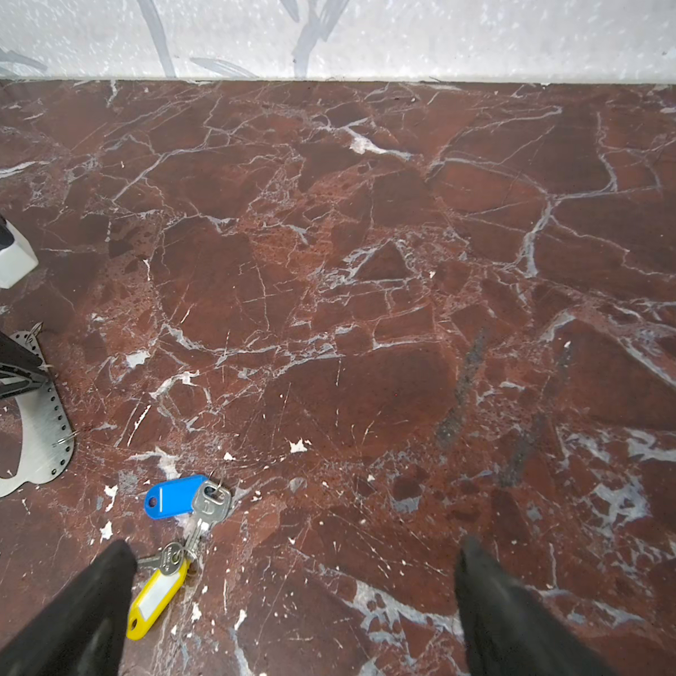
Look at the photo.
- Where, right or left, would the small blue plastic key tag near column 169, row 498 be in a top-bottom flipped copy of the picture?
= left
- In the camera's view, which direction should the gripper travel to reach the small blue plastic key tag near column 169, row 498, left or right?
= left
